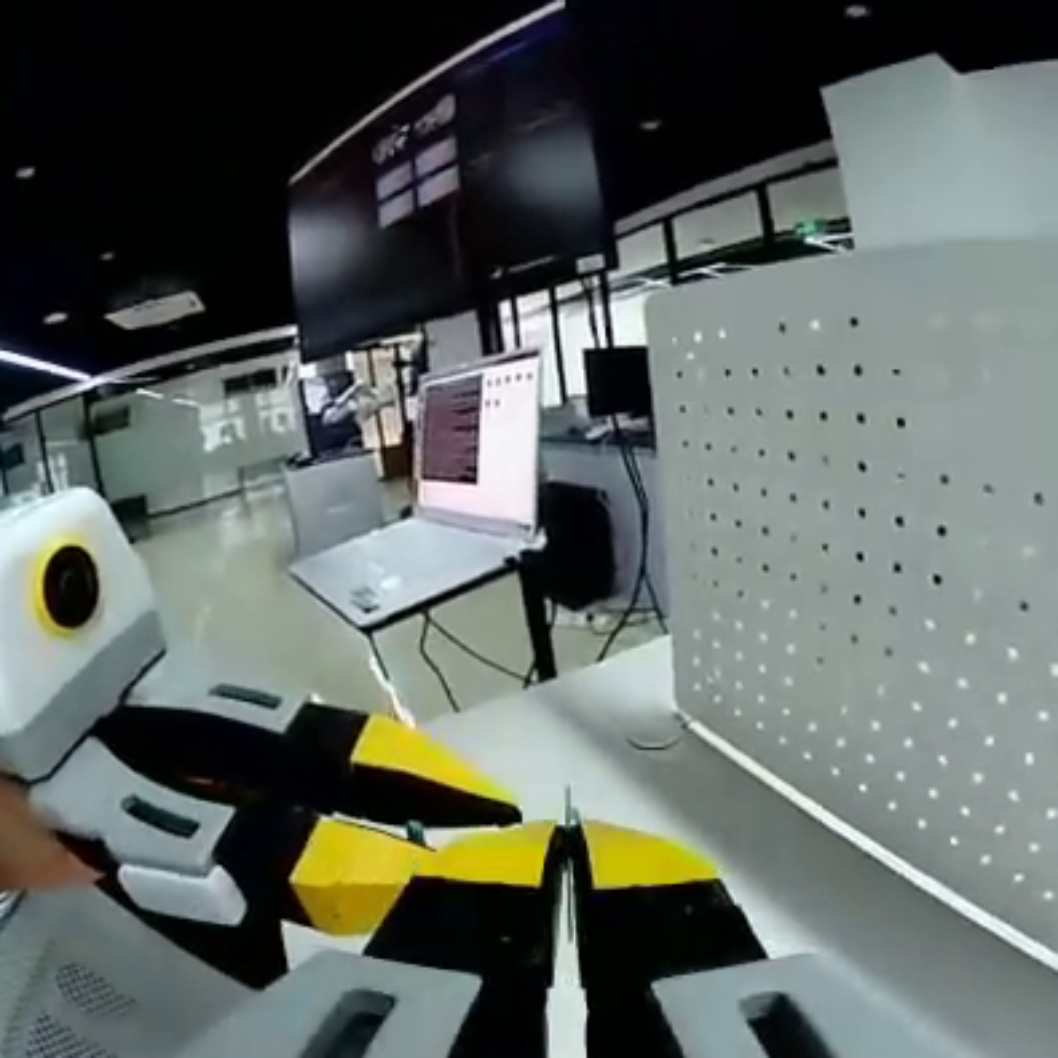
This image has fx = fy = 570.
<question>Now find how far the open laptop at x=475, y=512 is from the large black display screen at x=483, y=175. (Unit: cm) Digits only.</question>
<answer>45.3</answer>
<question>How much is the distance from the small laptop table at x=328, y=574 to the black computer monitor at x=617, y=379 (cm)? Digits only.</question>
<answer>232.9</answer>
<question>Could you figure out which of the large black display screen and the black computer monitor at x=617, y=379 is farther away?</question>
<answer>black computer monitor</answer>
